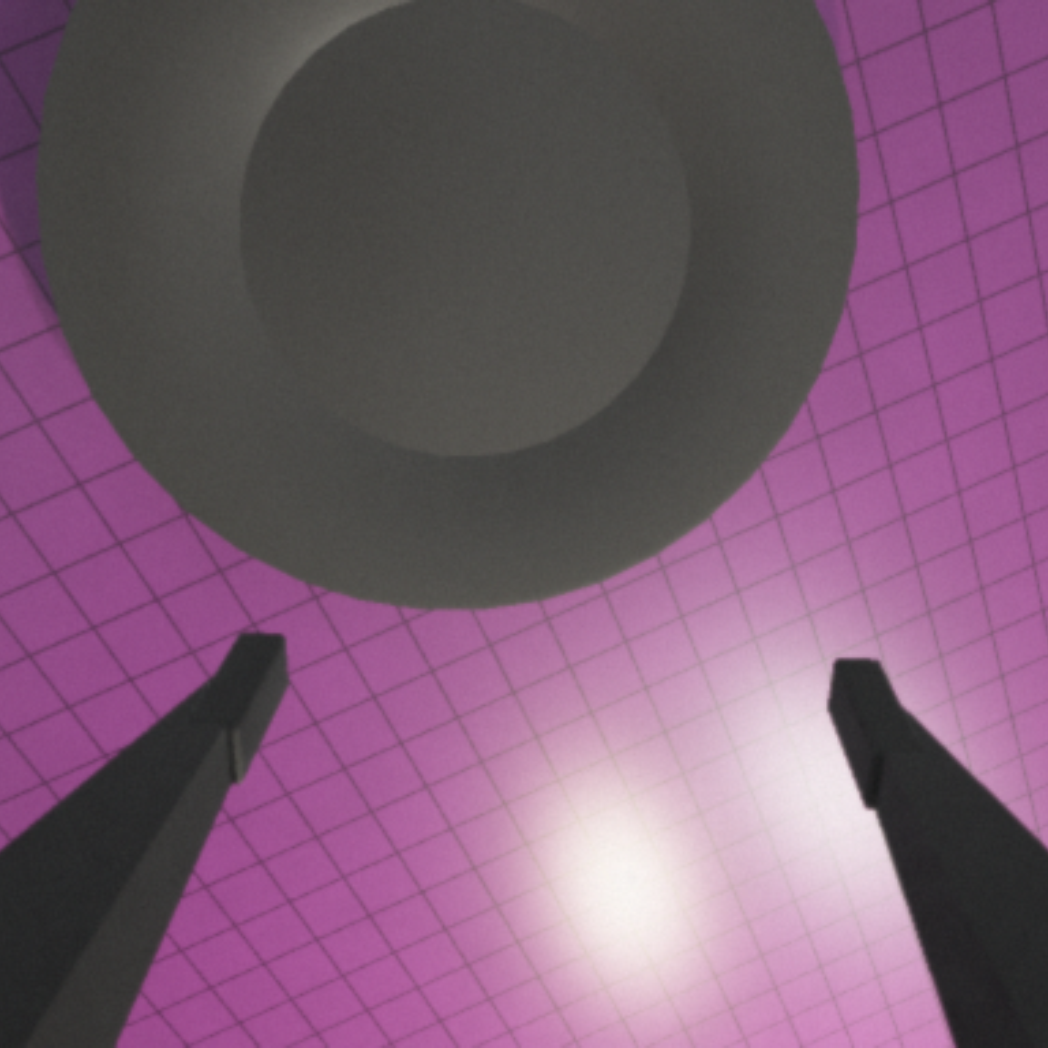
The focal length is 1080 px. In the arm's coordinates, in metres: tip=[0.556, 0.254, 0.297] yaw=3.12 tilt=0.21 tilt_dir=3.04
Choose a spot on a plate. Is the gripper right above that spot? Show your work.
Plate: at (448, 271)
Going straight down, the gripper lands at: (423, 295)
Error right in the image ≈ 0.007 m
Error up in the image ≈ 0.007 m
Image right, in the arm's axes = (cos(yaw), sin(yaw)) = (cos(3.12), sin(3.12)) = (-1.000, 0.022)
Image up, in the arm's axes = (-sin(yaw), cos(yaw)) = (-0.022, -1.000)
Move = error right · image right + error up · image up = 0.007 · (-1.000, 0.022) + 0.007 · (-0.022, -1.000) = (-0.007, -0.007) m
Goal = tip + move = (0.556, 0.254) + (-0.007, -0.007) = (0.549, 0.247) m
Length of the move = √((-0.007)² + (-0.007)²) = 0.010 m
Lined up (within 0.02 m)? 0.010 < 0.02, so yes
